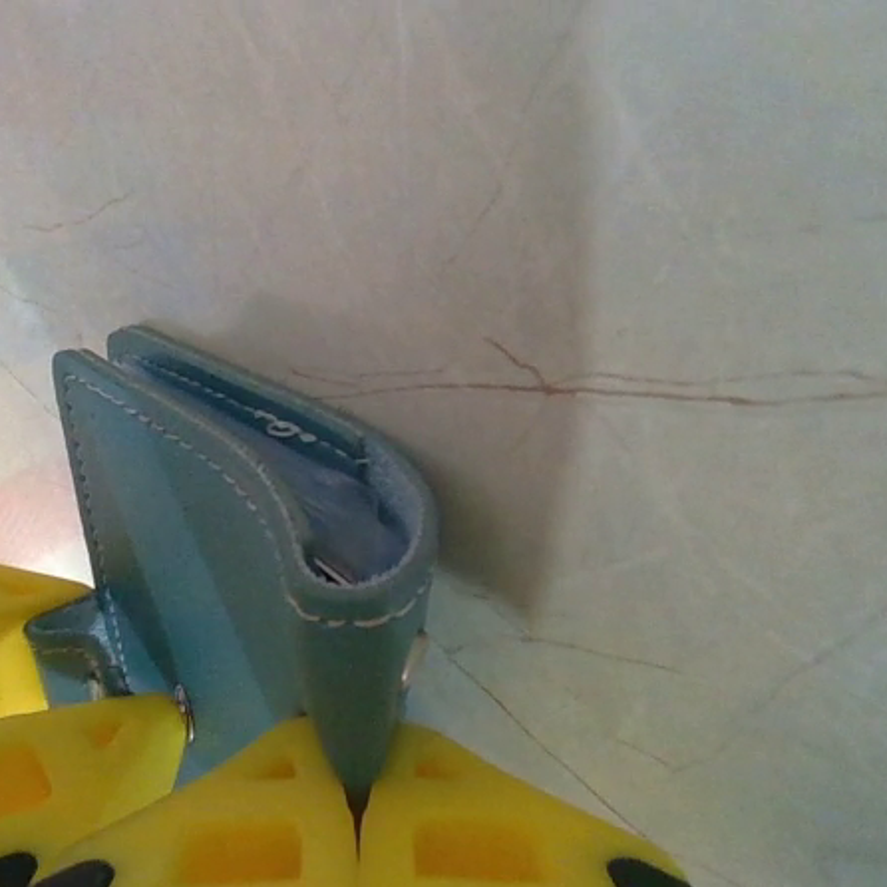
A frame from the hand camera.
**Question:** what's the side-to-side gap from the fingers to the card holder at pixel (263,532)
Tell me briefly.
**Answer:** It comes to 1.0 cm left.

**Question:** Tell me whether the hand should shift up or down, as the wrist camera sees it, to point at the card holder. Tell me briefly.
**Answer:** Shift up.

